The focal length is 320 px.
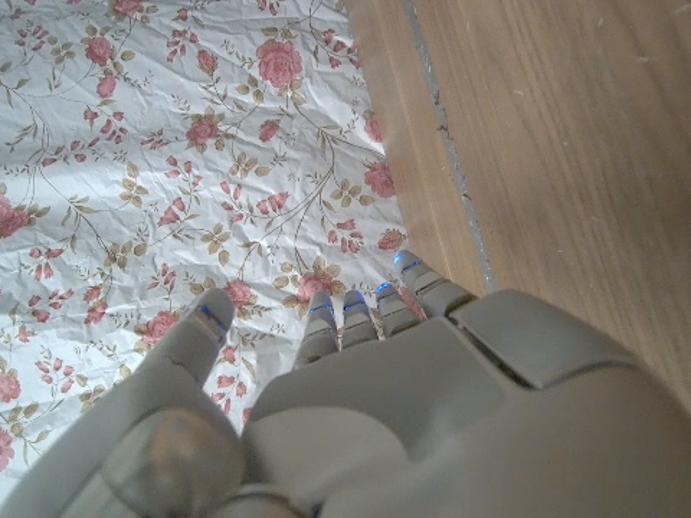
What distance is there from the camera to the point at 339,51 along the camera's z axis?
58.5 cm

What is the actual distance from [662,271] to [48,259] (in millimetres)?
730

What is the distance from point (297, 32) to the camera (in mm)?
592

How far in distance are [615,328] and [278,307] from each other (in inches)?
16.61

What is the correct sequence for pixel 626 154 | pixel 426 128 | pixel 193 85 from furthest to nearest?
pixel 193 85 > pixel 426 128 > pixel 626 154

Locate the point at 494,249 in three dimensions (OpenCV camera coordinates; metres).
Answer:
(0.115, -0.006, 0.250)

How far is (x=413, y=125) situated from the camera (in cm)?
36.9

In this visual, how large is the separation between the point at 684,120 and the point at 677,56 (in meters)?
0.02

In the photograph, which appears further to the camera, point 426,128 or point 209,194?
point 209,194

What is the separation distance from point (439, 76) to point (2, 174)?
2.415 feet

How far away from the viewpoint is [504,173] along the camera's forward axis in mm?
211

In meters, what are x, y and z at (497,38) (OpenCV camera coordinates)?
(0.086, -0.115, 0.185)

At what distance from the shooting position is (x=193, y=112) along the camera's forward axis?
585 mm

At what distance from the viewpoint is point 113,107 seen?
0.59 meters

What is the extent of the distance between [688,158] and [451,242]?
238mm

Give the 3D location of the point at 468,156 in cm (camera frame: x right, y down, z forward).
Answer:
(9.6, -7.4, 25.4)

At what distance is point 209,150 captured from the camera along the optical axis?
55.7 centimetres

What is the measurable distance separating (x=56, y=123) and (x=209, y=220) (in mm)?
341

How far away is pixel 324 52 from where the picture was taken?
1.917 ft

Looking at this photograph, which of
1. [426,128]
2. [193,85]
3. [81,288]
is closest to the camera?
[426,128]

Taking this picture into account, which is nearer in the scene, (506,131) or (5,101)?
(506,131)

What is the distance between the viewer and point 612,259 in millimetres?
143

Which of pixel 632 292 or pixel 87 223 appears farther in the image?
pixel 87 223
